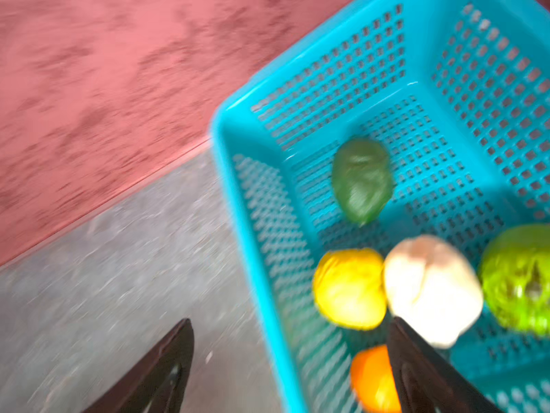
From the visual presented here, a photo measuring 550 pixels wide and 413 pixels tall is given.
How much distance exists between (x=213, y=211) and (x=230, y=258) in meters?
0.073

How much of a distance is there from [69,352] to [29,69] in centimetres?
42.6

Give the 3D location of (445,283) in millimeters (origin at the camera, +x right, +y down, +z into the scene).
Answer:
(126, 53, 165)

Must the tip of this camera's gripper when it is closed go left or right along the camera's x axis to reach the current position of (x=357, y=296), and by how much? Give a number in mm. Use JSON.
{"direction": "right", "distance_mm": 66}

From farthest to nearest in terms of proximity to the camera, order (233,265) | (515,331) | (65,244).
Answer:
1. (65,244)
2. (233,265)
3. (515,331)

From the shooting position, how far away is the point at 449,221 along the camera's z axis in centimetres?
22.7

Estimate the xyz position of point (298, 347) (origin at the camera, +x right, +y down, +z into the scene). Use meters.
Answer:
(0.019, 0.103, 0.184)

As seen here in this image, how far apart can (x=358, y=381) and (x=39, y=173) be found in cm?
50.6

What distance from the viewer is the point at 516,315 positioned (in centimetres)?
15.8

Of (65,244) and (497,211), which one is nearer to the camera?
(497,211)

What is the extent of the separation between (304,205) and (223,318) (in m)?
0.177

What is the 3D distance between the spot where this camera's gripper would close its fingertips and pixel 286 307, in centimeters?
10.4

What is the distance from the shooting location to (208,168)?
37.9 centimetres

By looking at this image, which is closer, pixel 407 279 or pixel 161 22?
pixel 407 279

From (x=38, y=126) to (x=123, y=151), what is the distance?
96 mm

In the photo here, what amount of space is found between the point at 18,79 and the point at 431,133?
1.447 feet

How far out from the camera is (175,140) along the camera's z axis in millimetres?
395

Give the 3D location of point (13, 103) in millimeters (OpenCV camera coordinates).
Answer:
(-290, -108, 270)

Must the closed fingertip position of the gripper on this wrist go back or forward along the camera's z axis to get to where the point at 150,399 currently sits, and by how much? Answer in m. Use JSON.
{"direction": "back", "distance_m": 0.023}

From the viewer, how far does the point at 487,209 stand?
214mm

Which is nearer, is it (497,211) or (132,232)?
(497,211)

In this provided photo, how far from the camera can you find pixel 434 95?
9.77 inches

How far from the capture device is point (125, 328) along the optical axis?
1.262 ft

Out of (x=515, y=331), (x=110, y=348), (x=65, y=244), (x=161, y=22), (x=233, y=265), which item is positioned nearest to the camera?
(x=515, y=331)

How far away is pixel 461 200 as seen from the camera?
22.5 centimetres

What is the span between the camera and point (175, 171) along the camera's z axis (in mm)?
409

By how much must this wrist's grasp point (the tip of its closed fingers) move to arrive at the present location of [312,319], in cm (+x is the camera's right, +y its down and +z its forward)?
(3.1, 4.9, 11.8)
